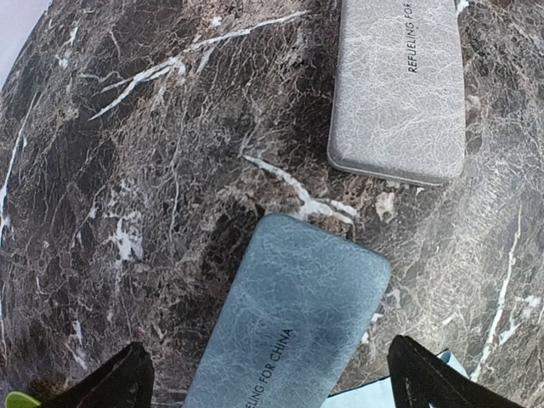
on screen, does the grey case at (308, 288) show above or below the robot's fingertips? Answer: above
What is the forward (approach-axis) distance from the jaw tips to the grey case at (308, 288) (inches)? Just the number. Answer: 1.4
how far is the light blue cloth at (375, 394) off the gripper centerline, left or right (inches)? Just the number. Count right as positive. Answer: 2.6
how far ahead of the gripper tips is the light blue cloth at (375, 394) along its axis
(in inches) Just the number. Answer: 0.9
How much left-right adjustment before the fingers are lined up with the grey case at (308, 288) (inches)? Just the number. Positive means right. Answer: 0.6
